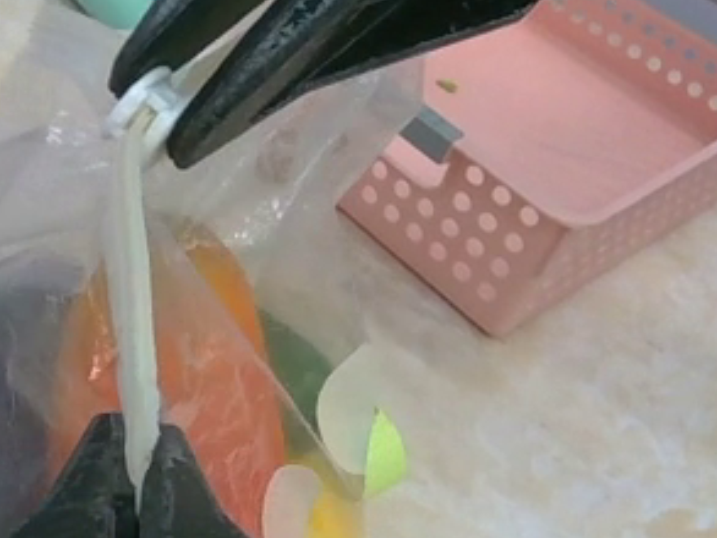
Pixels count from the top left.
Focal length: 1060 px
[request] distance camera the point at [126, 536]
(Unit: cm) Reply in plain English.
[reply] The point at [126, 536] appears at a camera distance of 10.1 centimetres.
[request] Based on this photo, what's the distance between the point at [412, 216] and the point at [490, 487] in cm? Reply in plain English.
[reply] As the crow flies, the point at [412, 216] to the point at [490, 487] is 13.3 centimetres.
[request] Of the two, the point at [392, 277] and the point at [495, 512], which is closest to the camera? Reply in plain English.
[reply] Looking at the point at [392, 277] and the point at [495, 512], the camera sits closer to the point at [495, 512].
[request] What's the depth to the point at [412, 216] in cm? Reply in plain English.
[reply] The z-distance from the camera to the point at [412, 216] is 51.0 centimetres.
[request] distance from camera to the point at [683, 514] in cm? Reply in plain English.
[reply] Seen from the camera, the point at [683, 514] lies at a depth of 47.2 centimetres.
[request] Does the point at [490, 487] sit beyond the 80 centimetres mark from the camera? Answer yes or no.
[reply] No
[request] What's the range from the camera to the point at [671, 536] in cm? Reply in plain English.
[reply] The estimated depth of the point at [671, 536] from the camera is 46.1 centimetres.
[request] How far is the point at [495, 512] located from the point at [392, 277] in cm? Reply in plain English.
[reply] The actual distance between the point at [495, 512] and the point at [392, 277] is close to 13.0 centimetres.
